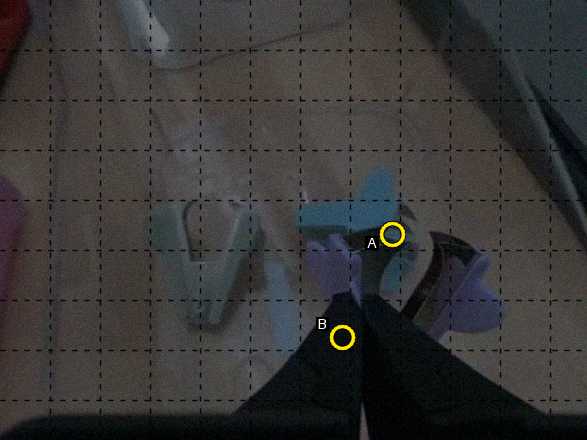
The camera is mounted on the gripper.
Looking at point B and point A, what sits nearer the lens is point B.
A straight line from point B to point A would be 11 cm long.
